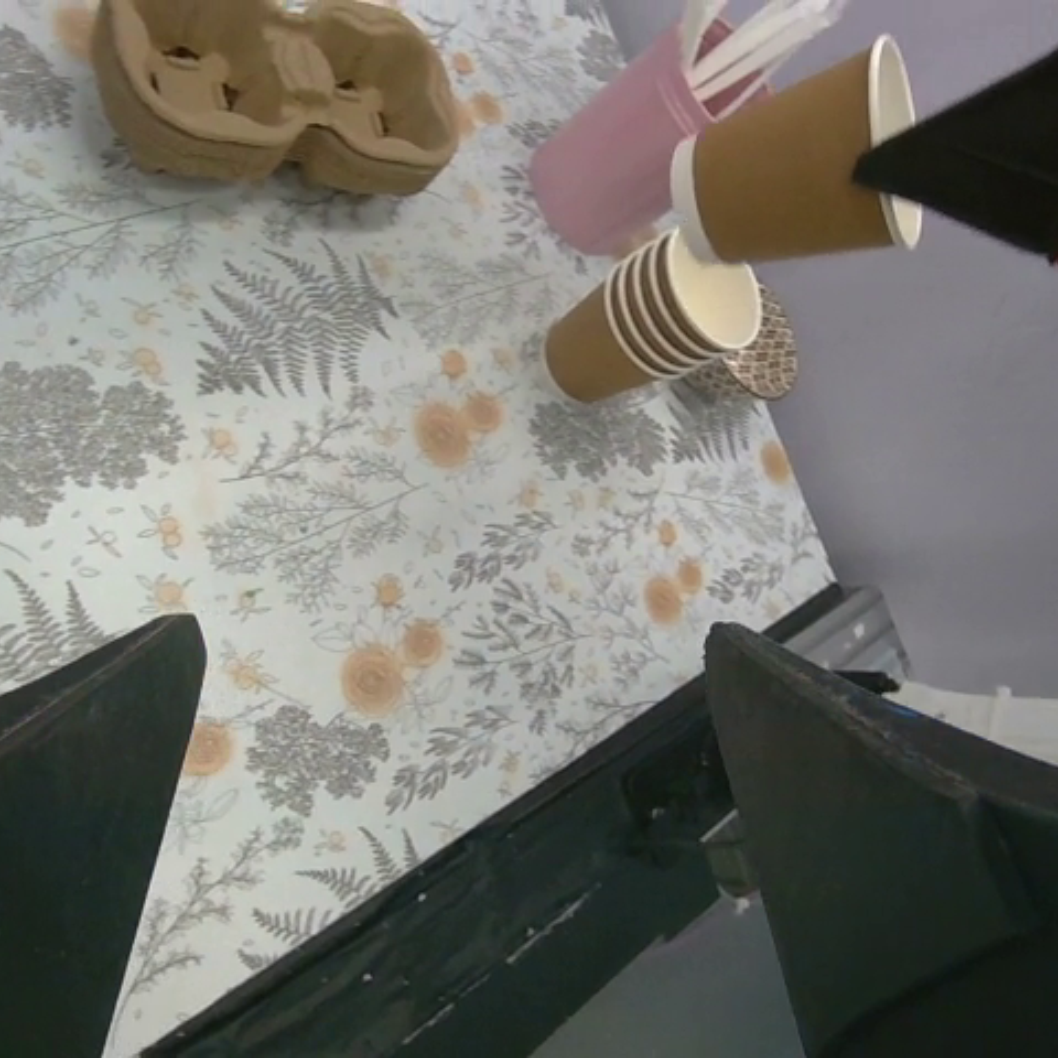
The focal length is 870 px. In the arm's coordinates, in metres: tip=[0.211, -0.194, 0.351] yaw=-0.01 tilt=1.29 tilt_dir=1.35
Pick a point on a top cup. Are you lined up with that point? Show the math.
Top cup: pixel (763, 186)
Spot straight below the gripper: (48, 764)
Gap right in the image ≈ 0.195 m
Gap up in the image ≈ 0.233 m
Image right, in the arm's axes = (cos(yaw), sin(yaw)) = (cos(-0.01), sin(-0.01)) = (1.000, -0.010)
Image up, in the arm's axes = (-sin(yaw), cos(yaw)) = (0.010, 1.000)
Move = gap right × image right + gap up × image up = 0.195 × (1.000, -0.010) + 0.233 × (0.010, 1.000) = (0.197, 0.231) m
New position = tip + move = (0.211, -0.194) + (0.197, 0.231) = (0.408, 0.037) m
Length of the move = √(0.197² + 0.231²) = 0.304 m
Lined up (within 0.02 m)? 0.304 ≥ 0.02, so no
